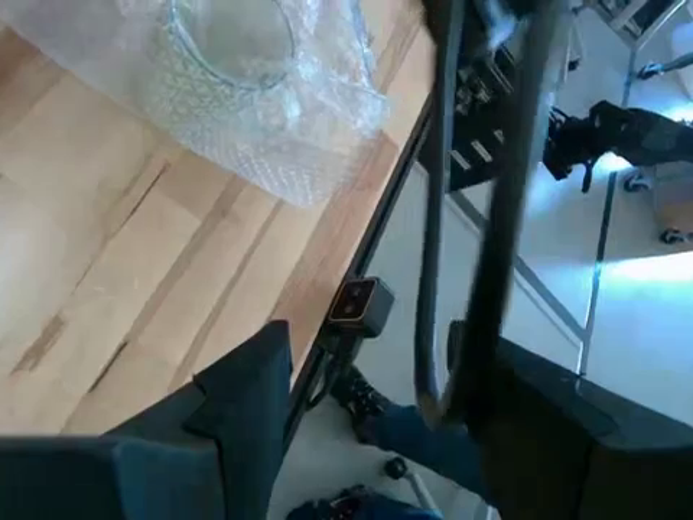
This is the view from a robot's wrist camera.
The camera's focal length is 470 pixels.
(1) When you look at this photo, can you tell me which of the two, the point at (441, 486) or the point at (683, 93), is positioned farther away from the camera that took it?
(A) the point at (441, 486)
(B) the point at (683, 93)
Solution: B
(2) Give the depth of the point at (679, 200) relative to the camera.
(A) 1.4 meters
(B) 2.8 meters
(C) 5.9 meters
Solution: B
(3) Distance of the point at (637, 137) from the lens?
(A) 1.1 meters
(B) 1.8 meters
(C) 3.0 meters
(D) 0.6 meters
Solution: D
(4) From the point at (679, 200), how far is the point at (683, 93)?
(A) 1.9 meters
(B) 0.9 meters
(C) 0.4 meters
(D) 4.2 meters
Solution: B
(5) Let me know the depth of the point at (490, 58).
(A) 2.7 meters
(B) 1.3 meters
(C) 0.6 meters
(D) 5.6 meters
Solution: C
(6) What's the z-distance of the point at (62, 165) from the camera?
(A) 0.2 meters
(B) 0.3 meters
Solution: B
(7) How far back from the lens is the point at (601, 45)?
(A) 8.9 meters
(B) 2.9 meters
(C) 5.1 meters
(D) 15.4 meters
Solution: B
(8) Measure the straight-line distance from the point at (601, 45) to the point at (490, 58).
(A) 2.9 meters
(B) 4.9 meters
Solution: A
